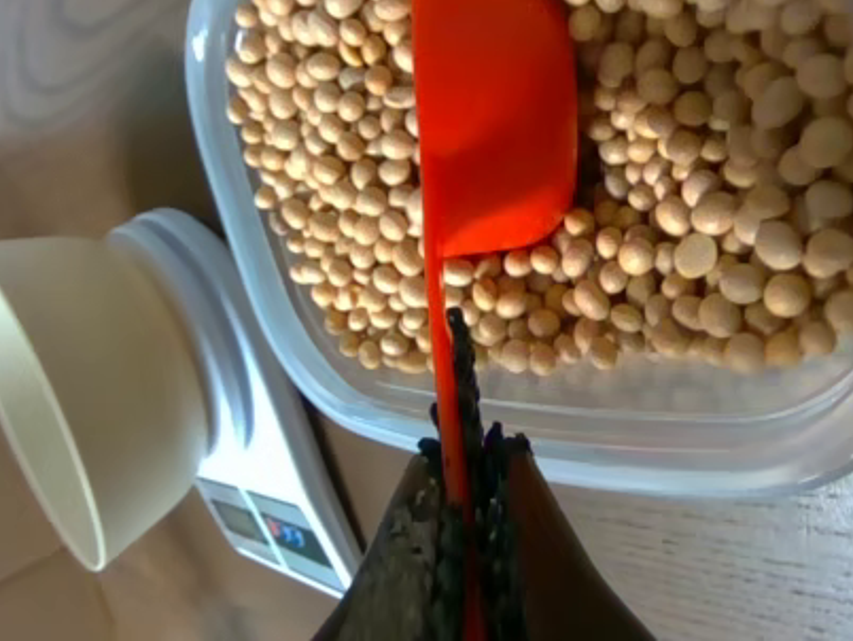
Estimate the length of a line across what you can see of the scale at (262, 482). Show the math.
Actual span ≈ 21.8 cm
Edge pixels: (156, 211), (304, 581)
Span in the image = √((304 - 156)² + (581 - 211)²) = 399 px
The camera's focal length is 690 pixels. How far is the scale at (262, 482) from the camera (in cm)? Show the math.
Distance = focal length × actual span / span in the image = 690 × 21.8 / 399 = 37.7 cm
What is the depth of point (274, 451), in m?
0.33
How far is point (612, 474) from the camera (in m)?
0.12
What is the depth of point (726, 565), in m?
0.19
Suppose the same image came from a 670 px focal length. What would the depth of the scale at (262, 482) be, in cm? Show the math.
Distance = focal length × actual span / span in the image = 670 × 21.8 / 399 = 36.6 cm
